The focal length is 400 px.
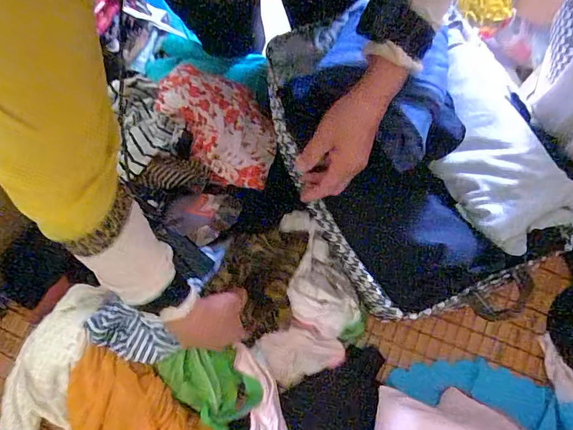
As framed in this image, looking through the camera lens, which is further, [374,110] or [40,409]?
[40,409]

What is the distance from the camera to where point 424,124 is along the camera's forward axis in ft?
1.569

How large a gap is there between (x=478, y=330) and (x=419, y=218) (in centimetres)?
28.9

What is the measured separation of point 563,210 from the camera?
0.500m

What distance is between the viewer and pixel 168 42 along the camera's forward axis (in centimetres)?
83.1

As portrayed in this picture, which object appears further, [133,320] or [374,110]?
[133,320]

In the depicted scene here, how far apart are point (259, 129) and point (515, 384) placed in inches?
23.05

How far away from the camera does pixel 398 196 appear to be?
544mm

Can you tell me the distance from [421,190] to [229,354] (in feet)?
1.188

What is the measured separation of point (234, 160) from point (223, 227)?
106mm

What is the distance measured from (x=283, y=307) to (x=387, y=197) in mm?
217

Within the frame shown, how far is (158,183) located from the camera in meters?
0.613

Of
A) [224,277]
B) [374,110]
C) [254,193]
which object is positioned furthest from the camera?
[254,193]

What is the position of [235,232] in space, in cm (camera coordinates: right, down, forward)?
(-7.8, 2.8, 62.2)

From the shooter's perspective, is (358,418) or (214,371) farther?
(358,418)

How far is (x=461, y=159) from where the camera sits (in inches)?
20.85

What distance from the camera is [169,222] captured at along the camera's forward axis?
1.940 ft

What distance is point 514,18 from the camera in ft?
4.021

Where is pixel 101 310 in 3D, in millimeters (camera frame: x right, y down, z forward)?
(-273, 141, 595)

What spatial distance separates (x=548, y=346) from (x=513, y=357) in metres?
0.061

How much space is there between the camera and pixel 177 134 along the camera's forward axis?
0.660m

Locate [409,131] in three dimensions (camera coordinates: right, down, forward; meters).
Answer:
(0.146, -0.099, 0.478)

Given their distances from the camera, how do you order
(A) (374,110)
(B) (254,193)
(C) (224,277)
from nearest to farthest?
(A) (374,110)
(C) (224,277)
(B) (254,193)
